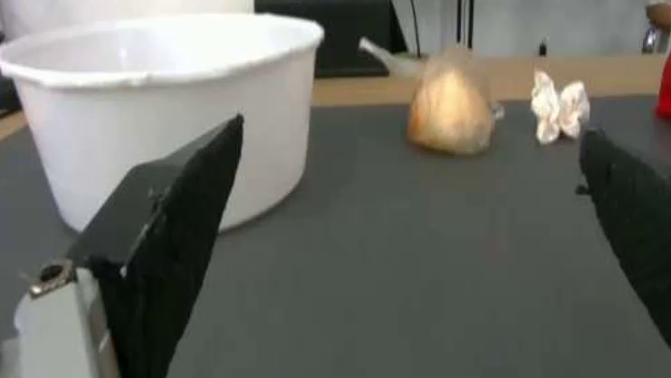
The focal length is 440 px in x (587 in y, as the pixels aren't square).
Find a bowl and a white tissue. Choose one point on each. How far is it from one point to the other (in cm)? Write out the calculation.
Bowl: at (115, 95), depth ≈ 23.6 cm
White tissue: at (562, 113), depth ≈ 44.0 cm
Offset in the image plane ≈ 32.8 cm
Depth offset = 44.0 − 23.6 = 20.4 cm
Distance = √(offset in the image plane² + depth offset²) = √(32.8² + 20.4²) = 38.6 cm
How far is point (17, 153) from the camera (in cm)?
39.6
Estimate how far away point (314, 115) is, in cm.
49.7
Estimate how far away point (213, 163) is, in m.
0.11
